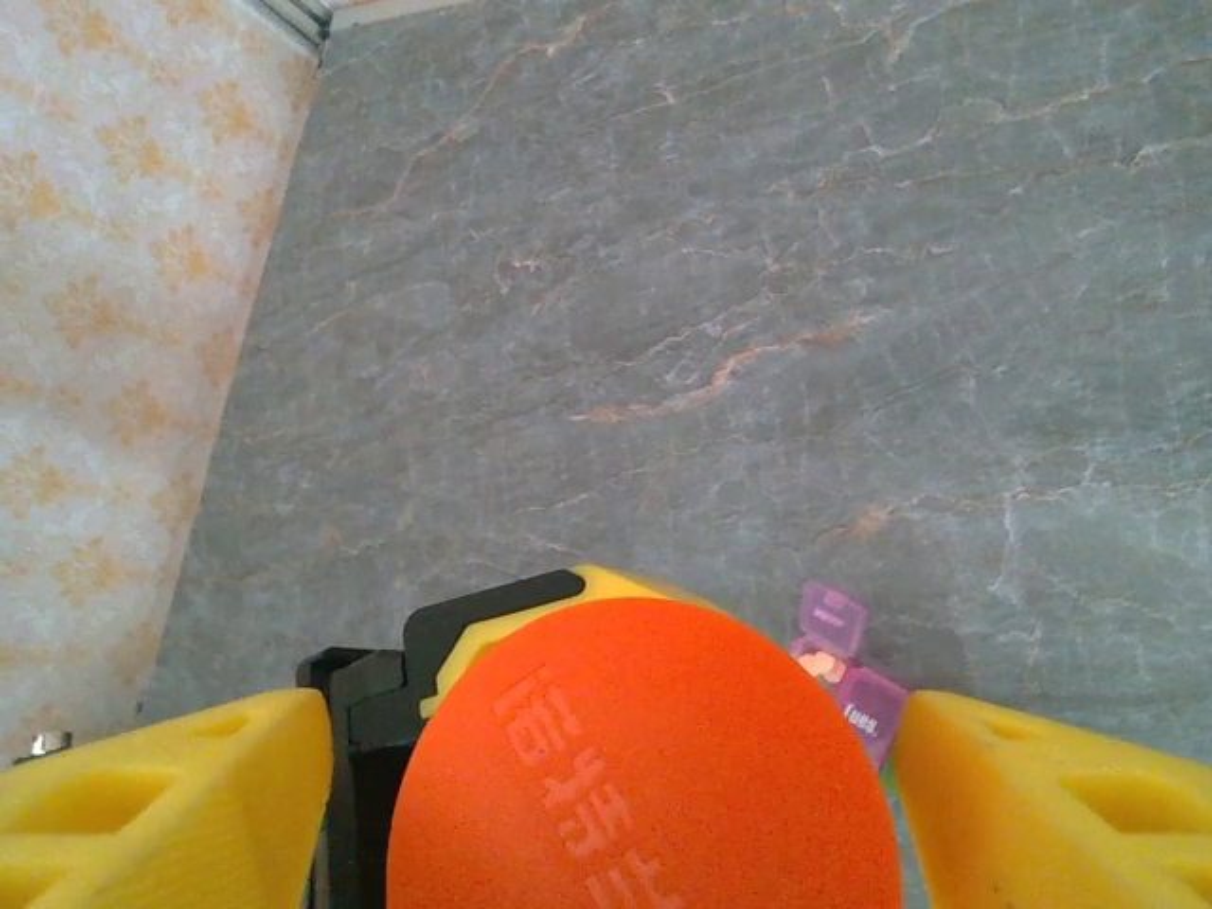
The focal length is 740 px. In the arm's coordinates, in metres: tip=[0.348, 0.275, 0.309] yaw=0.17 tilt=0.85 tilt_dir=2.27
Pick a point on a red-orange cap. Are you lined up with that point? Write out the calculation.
Red-orange cap: pixel (637, 756)
Going straight down, the gripper lands at: (616, 726)
Error right in the picture: about 0.013 m
Error up in the picture: about 0.000 m
Picture right, in the arm's axes = (cos(yaw), sin(yaw)) = (cos(0.17), sin(0.17)) = (0.986, 0.169)
Picture up, in the arm's axes = (-sin(yaw), cos(yaw)) = (-0.169, 0.986)
Move = error right * picture right + error up * picture up = 0.013 * (0.986, 0.169) + 0.000 * (-0.169, 0.986) = (0.013, 0.002) m
Target = tip + move = (0.348, 0.275) + (0.013, 0.002) = (0.361, 0.277) m
Length of the move = sqrt(0.013^2 + 0.002^2) = 0.013 m
Lined up (within 0.02 m)? 0.013 < 0.02, so yes
